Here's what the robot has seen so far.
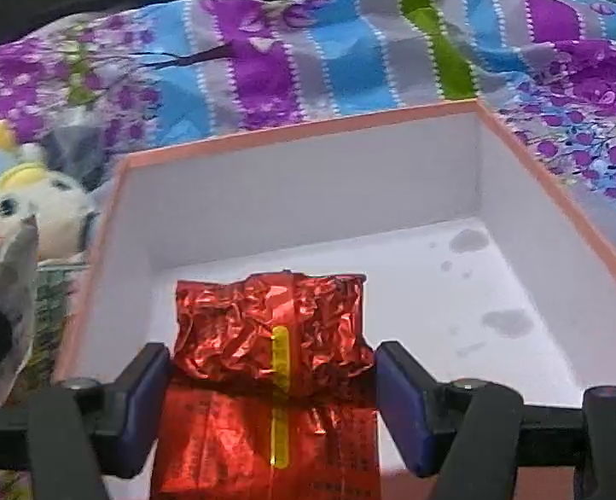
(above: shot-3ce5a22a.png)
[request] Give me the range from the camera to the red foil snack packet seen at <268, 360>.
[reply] 14.1 cm.
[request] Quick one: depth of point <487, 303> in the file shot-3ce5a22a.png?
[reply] 48.7 cm.
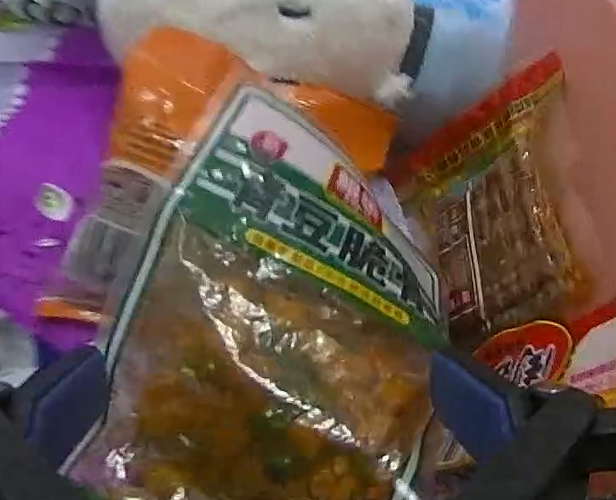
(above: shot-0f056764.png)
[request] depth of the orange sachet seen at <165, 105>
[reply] 20.4 cm.
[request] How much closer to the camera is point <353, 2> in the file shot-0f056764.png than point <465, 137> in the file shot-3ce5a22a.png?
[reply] 31.0 cm.
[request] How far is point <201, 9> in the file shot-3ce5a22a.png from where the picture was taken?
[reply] 79.2 cm.
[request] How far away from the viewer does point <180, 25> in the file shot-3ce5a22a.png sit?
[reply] 79.0 cm.
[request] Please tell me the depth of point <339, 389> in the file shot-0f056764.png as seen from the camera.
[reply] 15.6 cm.
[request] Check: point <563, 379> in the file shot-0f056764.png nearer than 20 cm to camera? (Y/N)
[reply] Y.
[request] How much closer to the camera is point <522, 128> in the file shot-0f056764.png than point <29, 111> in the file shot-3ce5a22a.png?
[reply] 50.2 cm.
